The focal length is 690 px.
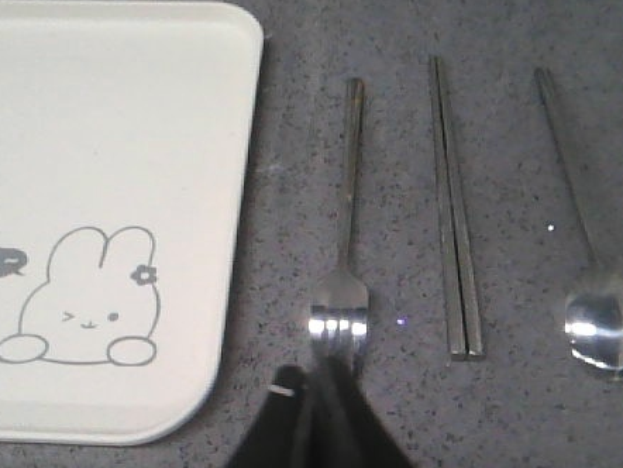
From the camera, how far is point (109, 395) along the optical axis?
0.917 feet

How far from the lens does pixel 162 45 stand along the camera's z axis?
40.4cm

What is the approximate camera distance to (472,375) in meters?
0.282

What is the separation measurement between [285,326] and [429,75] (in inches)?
6.80

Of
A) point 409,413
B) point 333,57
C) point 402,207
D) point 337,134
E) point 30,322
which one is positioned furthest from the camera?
point 333,57

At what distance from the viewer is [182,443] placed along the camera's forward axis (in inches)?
10.57

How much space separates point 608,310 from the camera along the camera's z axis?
29.5cm

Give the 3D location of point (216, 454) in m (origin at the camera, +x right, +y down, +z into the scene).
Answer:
(-0.036, 0.084, 0.265)

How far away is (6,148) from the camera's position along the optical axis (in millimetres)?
359

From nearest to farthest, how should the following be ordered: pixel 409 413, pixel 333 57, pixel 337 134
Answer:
pixel 409 413 → pixel 337 134 → pixel 333 57

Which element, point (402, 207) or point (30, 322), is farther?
point (402, 207)

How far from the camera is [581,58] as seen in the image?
1.280 feet

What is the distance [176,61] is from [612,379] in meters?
0.277

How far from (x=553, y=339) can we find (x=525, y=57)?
177 millimetres

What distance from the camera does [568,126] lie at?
0.360 m

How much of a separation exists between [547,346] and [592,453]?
0.145 ft

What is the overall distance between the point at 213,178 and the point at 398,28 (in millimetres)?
152

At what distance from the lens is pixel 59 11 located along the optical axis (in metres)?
0.415

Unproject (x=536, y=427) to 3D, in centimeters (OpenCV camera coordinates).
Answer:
(8.6, 7.4, 26.9)

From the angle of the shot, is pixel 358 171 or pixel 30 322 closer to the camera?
pixel 30 322

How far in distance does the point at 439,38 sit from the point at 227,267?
19.7 centimetres

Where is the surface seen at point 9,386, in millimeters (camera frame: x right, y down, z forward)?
(-123, 62, 283)
